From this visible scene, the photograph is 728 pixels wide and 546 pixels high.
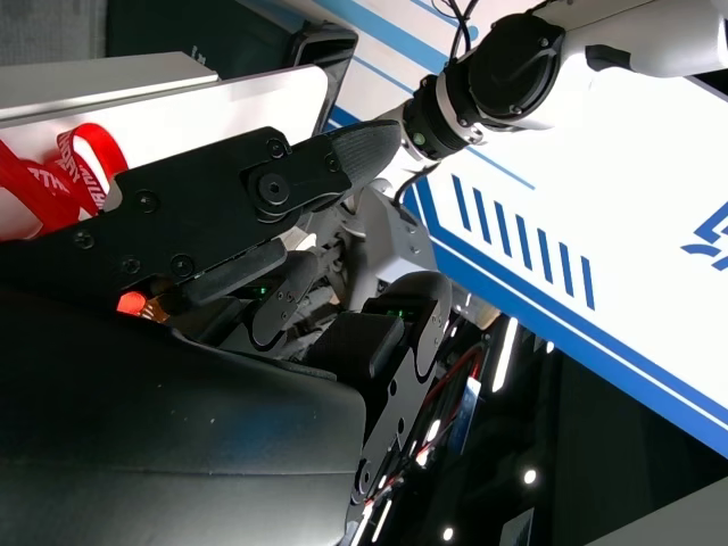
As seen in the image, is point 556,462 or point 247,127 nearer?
point 247,127

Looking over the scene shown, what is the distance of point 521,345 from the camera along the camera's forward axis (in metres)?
4.34

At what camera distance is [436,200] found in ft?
4.06

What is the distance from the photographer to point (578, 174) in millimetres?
1022

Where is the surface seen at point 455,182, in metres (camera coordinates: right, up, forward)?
(0.232, 0.246, 1.181)

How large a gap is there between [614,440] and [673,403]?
2.08 meters

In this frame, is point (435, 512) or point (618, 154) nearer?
point (618, 154)

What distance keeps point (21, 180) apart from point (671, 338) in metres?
1.30

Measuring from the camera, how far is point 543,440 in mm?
3561

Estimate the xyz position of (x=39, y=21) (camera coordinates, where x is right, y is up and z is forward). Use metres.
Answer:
(-0.833, 0.647, 1.127)

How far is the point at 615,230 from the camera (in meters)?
1.04

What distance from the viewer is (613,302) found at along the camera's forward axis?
3.716 feet

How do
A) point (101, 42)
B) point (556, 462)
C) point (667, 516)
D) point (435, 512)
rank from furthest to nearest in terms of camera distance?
1. point (435, 512)
2. point (556, 462)
3. point (667, 516)
4. point (101, 42)

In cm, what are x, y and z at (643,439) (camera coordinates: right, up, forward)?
(172.3, -102.4, 277.2)

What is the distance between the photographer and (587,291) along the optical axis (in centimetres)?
115.6

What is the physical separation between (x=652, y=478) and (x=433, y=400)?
228.1 cm

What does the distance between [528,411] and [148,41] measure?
410.2cm

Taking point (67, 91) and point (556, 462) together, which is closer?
point (67, 91)

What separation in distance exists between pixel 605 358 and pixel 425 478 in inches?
140.23

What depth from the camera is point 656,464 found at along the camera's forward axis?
2585 mm

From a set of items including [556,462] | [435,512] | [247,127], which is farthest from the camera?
[435,512]

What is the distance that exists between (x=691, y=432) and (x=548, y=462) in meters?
2.42

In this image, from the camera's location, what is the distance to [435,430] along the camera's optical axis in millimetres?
4319
